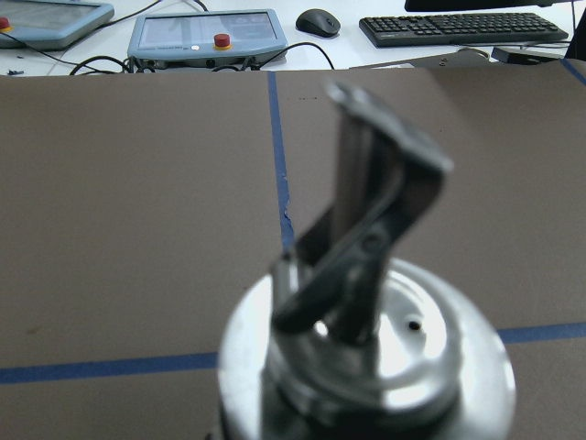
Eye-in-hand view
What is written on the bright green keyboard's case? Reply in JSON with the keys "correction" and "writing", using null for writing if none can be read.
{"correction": "The keyboard is black, not bright green.", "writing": null}
So how far away from us is the point at (320, 161) in this picture? [cm]
40.5cm from the camera.
Of the point at (541, 228) and the point at (411, 359), which one is farther from the camera?
That would be the point at (541, 228).
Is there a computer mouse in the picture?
Yes, there is a dark computer mouse on the white surface at the back.
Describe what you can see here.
A blurry, shiny metallic object with a dark angled part on top fills the foreground, above a brown surface marked with blue lines. Behind it is a white surface holding grey-blue control panels with red buttons, some cables and computer accessories.
Which of these is closer to the viewer: the keyboard @ (458, 27) or the point @ (366, 366)?
Pretty sure it's the point @ (366, 366).
How much distance separates the camera from the point at (21, 167)? [cm]
38.8cm from the camera.
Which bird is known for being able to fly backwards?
The hummingbird
